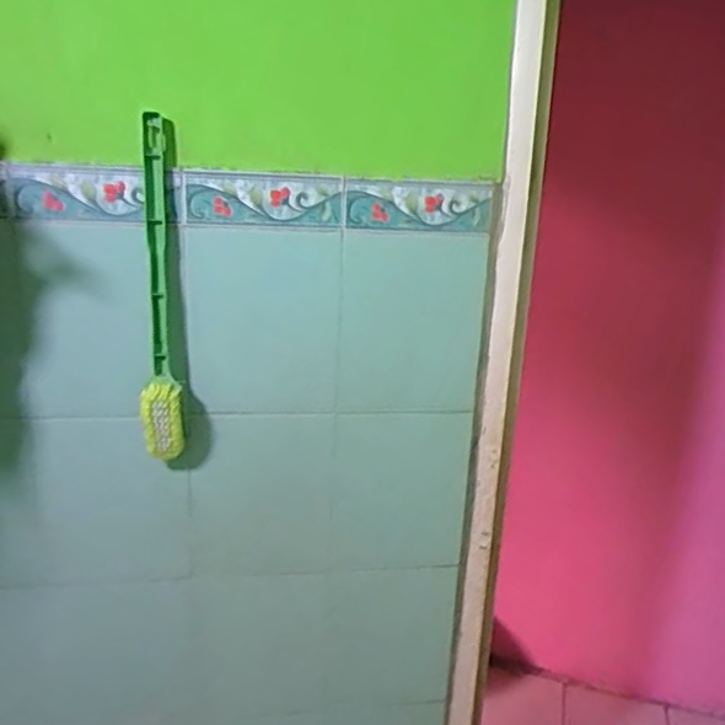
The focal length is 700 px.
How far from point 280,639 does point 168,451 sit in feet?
1.364

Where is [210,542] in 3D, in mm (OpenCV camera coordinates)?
(-246, 291, 1133)

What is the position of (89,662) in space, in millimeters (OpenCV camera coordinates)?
(-462, 508, 1183)

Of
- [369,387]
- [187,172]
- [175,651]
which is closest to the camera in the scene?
[187,172]

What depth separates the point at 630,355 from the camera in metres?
2.357

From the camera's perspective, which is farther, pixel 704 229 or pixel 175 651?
pixel 704 229

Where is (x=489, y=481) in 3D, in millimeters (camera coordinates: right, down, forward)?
(198, 185, 1092)

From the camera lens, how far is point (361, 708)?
46.93 inches

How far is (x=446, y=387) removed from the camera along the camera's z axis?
1036 mm

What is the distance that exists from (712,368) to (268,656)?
174.6 cm

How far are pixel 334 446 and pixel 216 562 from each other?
29.0cm

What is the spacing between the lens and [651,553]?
2441mm

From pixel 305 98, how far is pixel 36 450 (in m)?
0.679

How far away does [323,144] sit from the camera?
1142 mm

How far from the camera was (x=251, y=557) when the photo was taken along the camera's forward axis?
1142mm

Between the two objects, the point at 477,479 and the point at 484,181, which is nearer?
the point at 484,181

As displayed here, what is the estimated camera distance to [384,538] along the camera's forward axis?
1.121m

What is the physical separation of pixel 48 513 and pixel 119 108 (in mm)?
623

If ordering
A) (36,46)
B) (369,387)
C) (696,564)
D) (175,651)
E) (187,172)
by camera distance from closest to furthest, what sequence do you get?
(36,46) < (187,172) < (369,387) < (175,651) < (696,564)

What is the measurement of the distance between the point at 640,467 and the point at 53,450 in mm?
1998

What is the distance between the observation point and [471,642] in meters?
1.177

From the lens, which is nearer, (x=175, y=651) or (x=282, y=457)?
(x=282, y=457)

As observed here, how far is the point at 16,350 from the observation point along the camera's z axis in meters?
1.034
